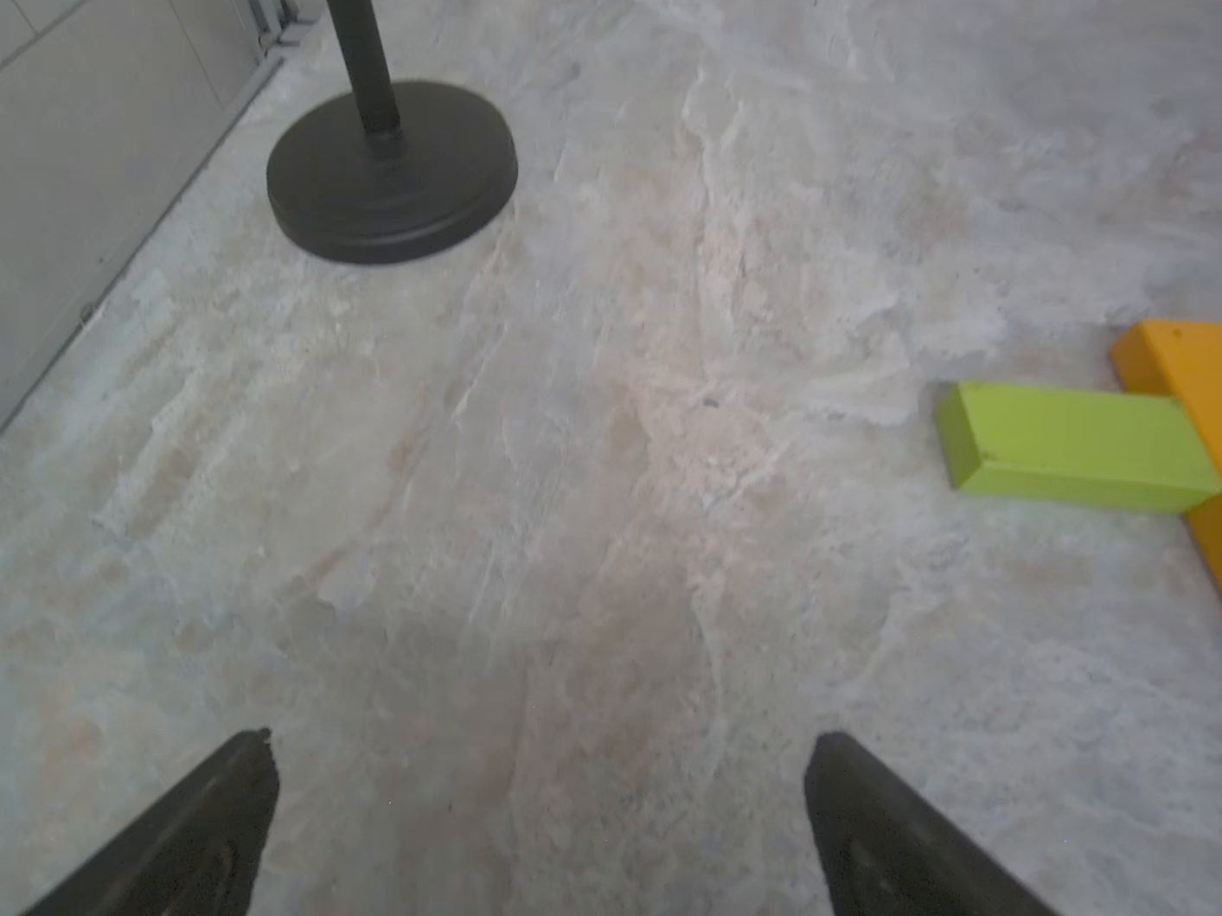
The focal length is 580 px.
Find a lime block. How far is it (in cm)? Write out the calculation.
Pixel: (1067, 450)
Endpoints: (1076, 503), (1084, 390)
Apparent size = sqrt((1084 - 1076)^2 + (503 - 390)^2) = 113 px
Actual size ≈ 3.0 cm
Depth = focal length * actual size / apparent size = 580 * 3.0 / 113 = 15.4 cm
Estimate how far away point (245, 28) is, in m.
0.353
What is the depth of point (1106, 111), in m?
0.254
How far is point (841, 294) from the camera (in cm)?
20.9
